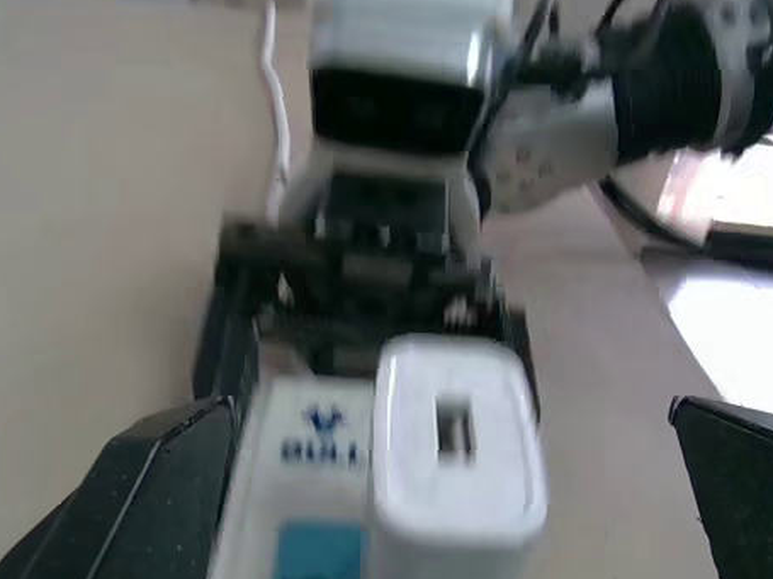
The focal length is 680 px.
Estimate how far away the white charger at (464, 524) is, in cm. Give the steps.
Physical size ~ 2.6 cm
Endpoints: (370, 517), (541, 531)
Apparent size = sqrt((541 - 370)**2 + (531 - 517)**2) = 172 px
Depth = focal length * physical size / apparent size = 680 * 2.6 / 172 = 10.3 cm
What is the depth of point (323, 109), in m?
0.17
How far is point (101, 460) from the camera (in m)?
0.07
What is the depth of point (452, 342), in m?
0.20
